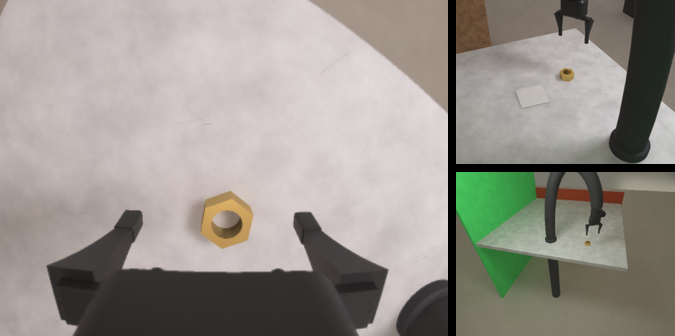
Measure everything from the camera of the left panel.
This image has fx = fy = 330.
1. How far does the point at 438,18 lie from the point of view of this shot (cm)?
90.2 cm.
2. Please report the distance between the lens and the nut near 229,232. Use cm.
27.5 cm.
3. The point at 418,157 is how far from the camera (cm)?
27.7 cm.
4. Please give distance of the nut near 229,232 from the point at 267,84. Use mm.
125 mm.
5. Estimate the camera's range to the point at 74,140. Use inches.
10.3 in.
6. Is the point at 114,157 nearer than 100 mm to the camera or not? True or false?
False.
